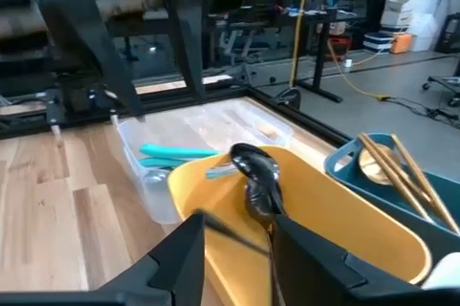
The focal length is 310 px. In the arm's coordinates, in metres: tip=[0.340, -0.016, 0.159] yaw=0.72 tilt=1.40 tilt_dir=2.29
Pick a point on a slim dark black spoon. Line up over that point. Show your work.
Slim dark black spoon: pixel (256, 182)
Where the gripper would land: below the image
Offset right in the image ≈ 0.033 m
Offset up in the image ≈ 0.193 m
Image right, in the arm's axes = (cos(yaw), sin(yaw)) = (cos(0.72), sin(0.72)) = (0.752, 0.659)
Image up, in the arm's axes = (-sin(yaw), cos(yaw)) = (-0.659, 0.752)
Move = offset right · image right + offset up · image up = 0.033 · (0.752, 0.659) + 0.193 · (-0.659, 0.752) = (-0.102, 0.167) m
Target = tip + move = (0.340, -0.016) + (-0.102, 0.167) = (0.238, 0.151) m
Length of the move = √((-0.102)² + 0.167²) = 0.196 m
Already lined up (within 0.02 m)? 0.196 ≥ 0.02, so no
